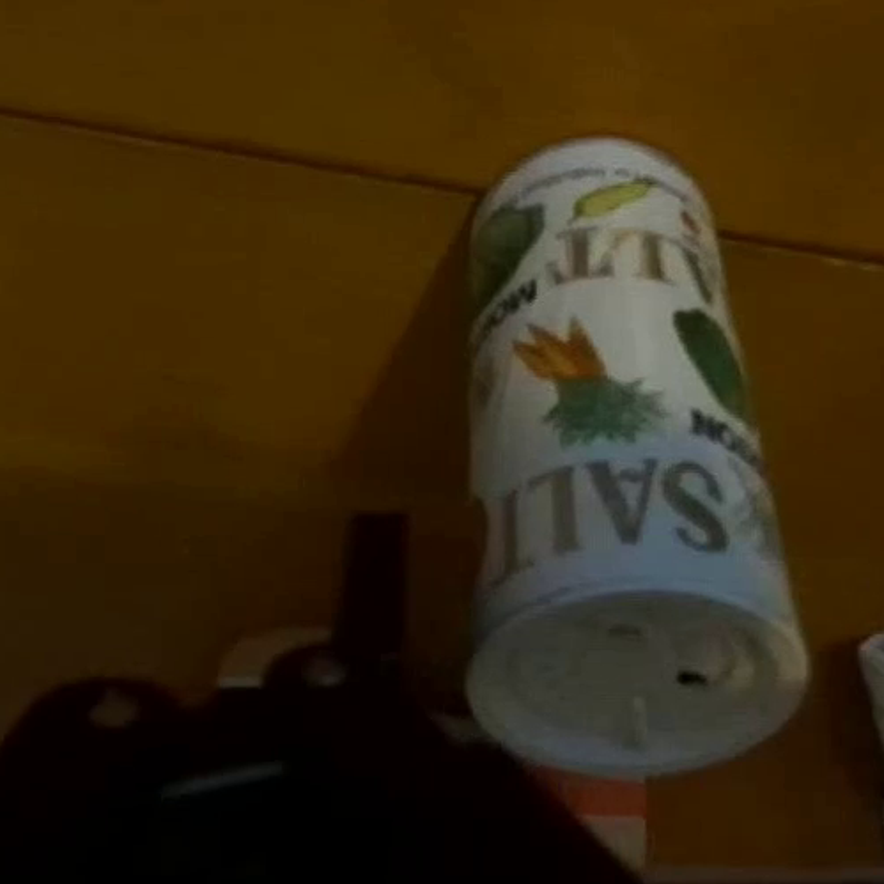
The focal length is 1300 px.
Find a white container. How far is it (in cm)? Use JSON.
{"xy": [640, 661], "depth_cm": 15.3}
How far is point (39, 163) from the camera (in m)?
0.214
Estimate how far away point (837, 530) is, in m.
0.269
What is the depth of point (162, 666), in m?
0.302
